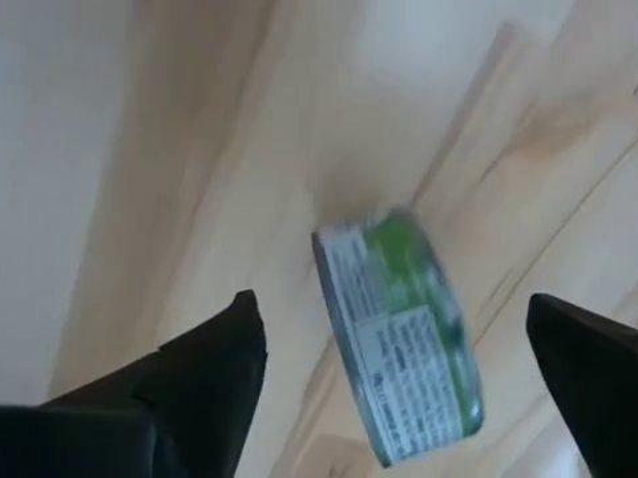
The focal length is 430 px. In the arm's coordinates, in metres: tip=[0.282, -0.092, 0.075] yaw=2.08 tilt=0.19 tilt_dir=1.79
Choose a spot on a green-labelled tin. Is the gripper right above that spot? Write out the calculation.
Green-labelled tin: pixel (400, 331)
Going straight down, the gripper lands at: (404, 313)
Offset right in the image ≈ -0.002 m
Offset up in the image ≈ -0.003 m
Image right, in the arm's axes = (cos(yaw), sin(yaw)) = (cos(2.08), sin(2.08)) = (-0.487, 0.873)
Image up, in the arm's axes = (-sin(yaw), cos(yaw)) = (-0.873, -0.487)
Move = offset right * image right + offset up * image up = -0.002 * (-0.487, 0.873) + (-0.003) * (-0.873, -0.487) = (0.004, 0.000) m
Goal = tip + move = (0.282, -0.092) + (0.004, 0.000) = (0.286, -0.092) m
Length of the move = sqrt(0.004^2 + 0.000^2) = 0.004 m
Lined up (within 0.02 m)? 0.004 < 0.02, so yes
